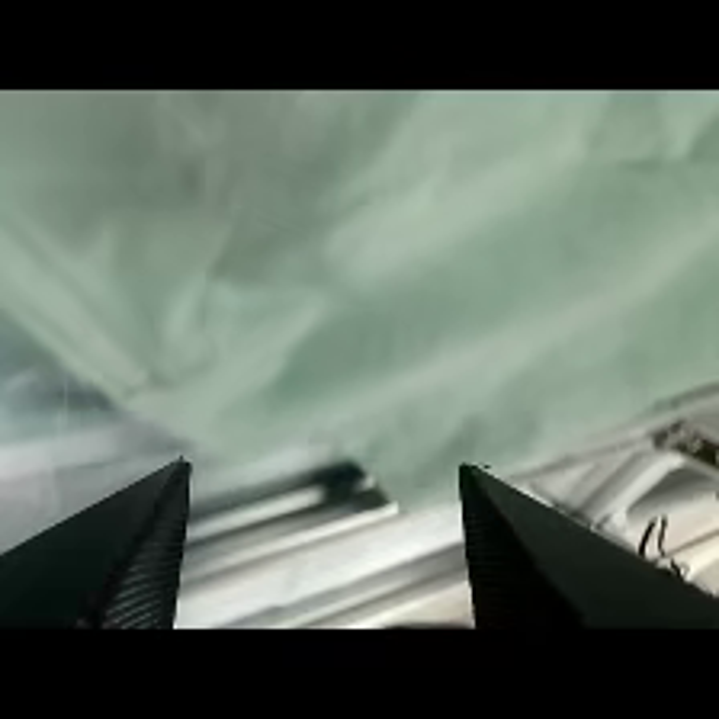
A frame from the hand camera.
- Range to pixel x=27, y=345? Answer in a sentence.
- I'd say 14.6 centimeters.
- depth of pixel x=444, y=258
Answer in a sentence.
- The depth is 18.2 centimeters.
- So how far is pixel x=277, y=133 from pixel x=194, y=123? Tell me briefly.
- roughly 1.5 centimeters
